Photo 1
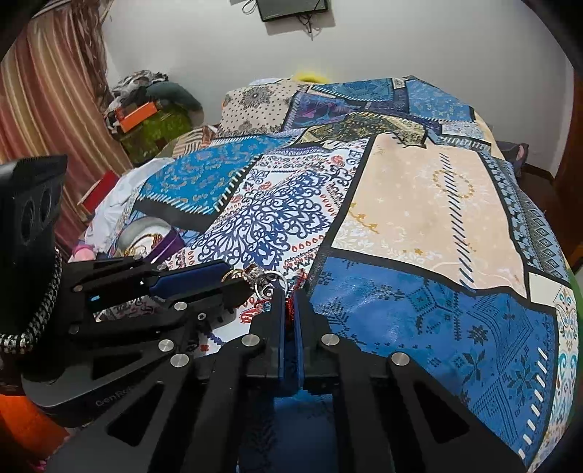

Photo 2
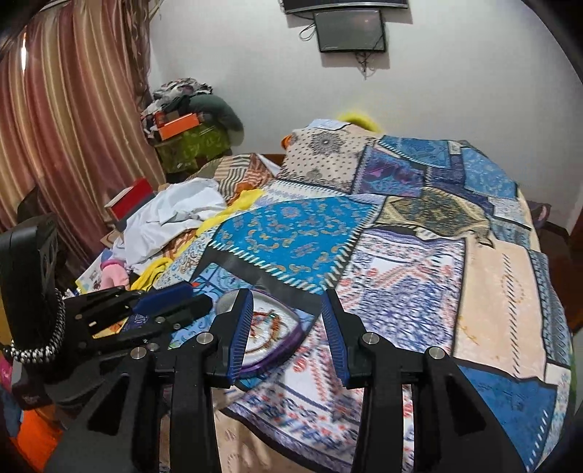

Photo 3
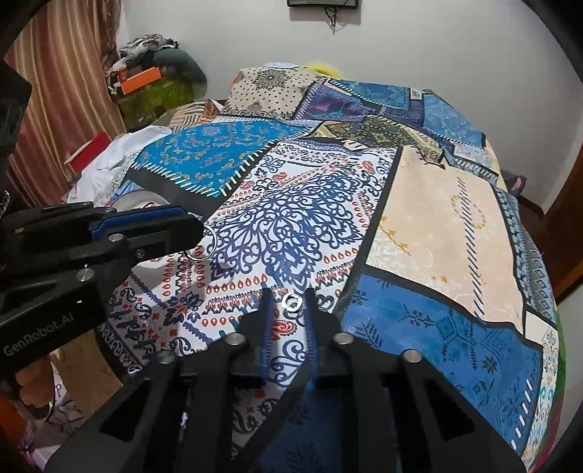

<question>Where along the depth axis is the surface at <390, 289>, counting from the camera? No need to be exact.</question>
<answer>around 5 in</answer>
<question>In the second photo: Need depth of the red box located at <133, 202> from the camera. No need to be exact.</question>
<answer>around 39 in</answer>
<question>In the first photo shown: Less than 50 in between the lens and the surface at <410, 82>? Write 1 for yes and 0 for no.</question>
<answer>1</answer>
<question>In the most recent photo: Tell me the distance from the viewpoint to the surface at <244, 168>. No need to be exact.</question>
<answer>around 11 in</answer>
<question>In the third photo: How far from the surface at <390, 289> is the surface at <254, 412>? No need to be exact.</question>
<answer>around 4 in</answer>
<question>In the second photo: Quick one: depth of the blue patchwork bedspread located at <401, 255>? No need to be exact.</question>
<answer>around 11 in</answer>
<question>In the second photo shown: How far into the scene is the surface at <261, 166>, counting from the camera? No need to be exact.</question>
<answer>around 40 in</answer>
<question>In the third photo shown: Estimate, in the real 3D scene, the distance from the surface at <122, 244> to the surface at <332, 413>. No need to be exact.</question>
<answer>around 4 in</answer>
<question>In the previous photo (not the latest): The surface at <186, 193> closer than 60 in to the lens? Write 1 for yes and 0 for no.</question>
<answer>1</answer>
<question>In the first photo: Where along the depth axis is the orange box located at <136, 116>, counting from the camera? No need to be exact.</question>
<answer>around 44 in</answer>
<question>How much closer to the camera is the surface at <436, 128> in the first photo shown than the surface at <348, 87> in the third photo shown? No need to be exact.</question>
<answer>7 in</answer>
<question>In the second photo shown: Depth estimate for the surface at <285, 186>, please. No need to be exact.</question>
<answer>around 24 in</answer>
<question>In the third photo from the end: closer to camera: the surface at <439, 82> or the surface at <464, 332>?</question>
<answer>the surface at <464, 332></answer>
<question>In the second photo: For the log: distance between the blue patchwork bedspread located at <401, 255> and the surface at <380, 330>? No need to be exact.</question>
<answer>around 6 in</answer>
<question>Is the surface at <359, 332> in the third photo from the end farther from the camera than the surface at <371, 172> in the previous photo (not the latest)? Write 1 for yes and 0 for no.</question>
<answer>0</answer>
